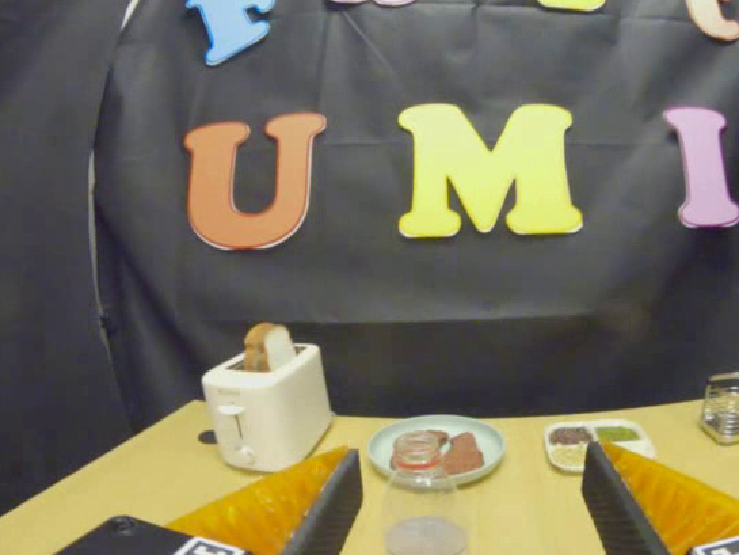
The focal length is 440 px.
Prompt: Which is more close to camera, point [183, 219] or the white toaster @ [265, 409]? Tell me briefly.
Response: The white toaster @ [265, 409] is closest.

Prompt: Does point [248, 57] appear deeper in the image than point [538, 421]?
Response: yep

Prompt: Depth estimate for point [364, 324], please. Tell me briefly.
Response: Approximately 0.816 metres.

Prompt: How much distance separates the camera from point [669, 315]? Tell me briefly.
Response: 0.714 metres or so.

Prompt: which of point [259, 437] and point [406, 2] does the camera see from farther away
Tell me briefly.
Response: Point [406, 2] lies farther out.

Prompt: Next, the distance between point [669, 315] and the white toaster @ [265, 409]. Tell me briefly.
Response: 0.742 metres or so.

